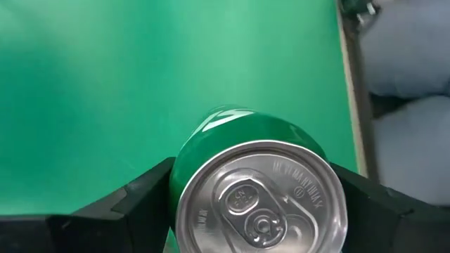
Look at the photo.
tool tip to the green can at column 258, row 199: 4.5 centimetres
